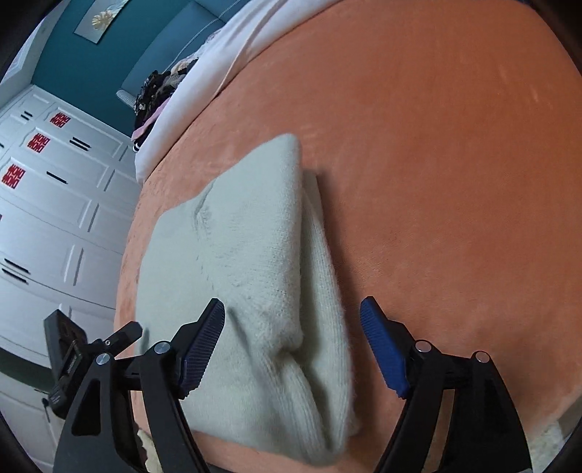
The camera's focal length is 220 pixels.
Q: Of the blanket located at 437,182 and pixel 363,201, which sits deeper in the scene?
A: Comparing pixel 363,201 and the blanket located at 437,182, the more distant object is pixel 363,201.
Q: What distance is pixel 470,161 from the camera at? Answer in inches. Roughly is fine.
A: The distance from the camera to pixel 470,161 comes out to 5 inches.
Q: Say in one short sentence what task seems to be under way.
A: The gripper seems to be handling or folding a piece of grey-green cloth on a bed.
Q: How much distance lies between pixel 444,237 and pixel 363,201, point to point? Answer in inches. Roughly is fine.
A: A straight line from pixel 444,237 to pixel 363,201 would be 3 inches long.
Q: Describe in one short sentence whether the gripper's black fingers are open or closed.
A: The gripper's black fingers are open.
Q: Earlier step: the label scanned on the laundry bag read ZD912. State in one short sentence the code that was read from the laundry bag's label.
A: The laundry bag's label read ZD912.
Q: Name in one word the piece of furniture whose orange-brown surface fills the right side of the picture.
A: Bed
